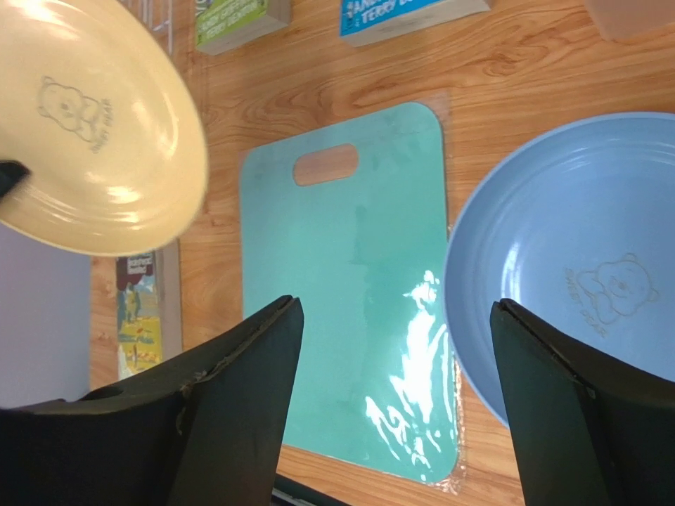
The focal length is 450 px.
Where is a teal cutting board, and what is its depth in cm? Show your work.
Location: (352, 284)
Edges: (336, 124), (360, 466)
Span in the image = √((360 - 336)² + (466 - 124)²) = 343 px
Actual span ≈ 30.4 cm
Distance from the camera = focal length × actual span / span in the image = 450 × 30.4 / 343 = 39.9 cm
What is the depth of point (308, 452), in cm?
43.3
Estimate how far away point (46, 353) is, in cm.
72.4
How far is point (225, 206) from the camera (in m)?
0.510
